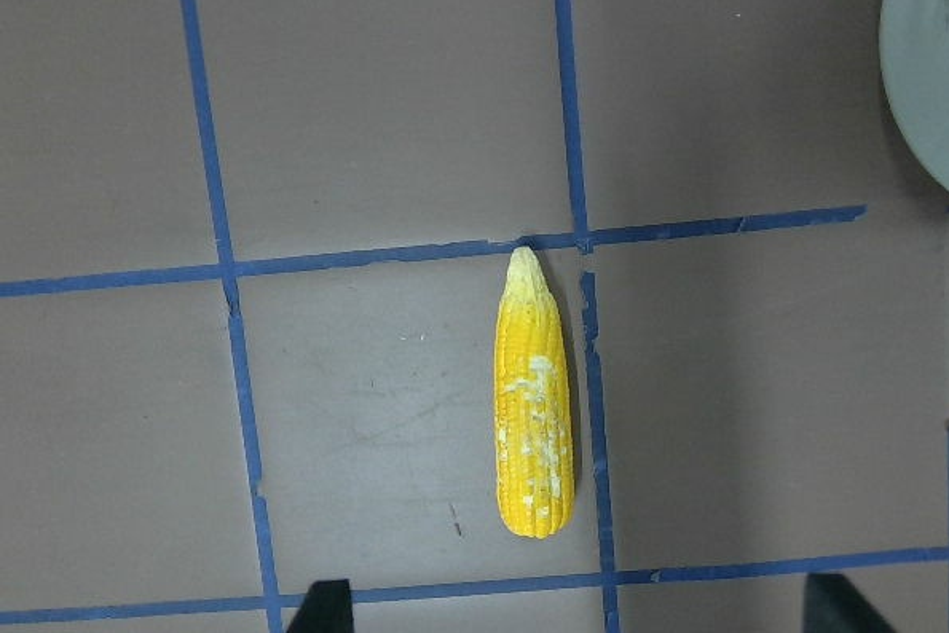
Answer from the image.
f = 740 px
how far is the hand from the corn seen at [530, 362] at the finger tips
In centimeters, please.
28.6
